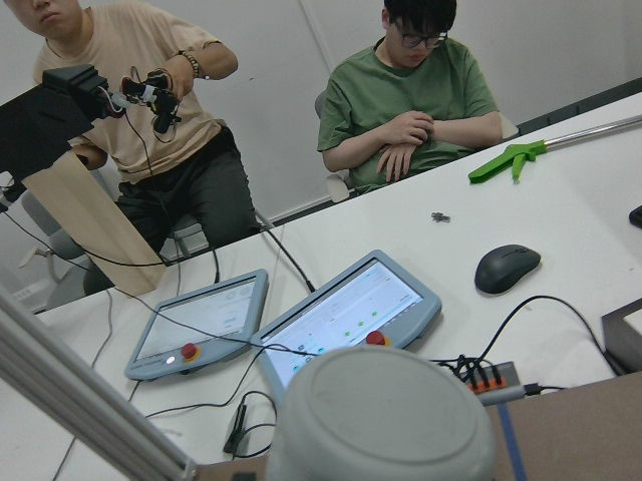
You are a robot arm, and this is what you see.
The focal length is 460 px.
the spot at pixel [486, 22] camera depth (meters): 2.02
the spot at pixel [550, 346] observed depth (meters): 0.62
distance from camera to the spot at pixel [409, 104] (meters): 1.39
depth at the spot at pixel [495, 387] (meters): 0.58
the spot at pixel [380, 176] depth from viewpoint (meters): 1.40
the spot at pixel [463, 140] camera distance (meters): 1.31
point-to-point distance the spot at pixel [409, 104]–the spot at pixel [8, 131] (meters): 1.03
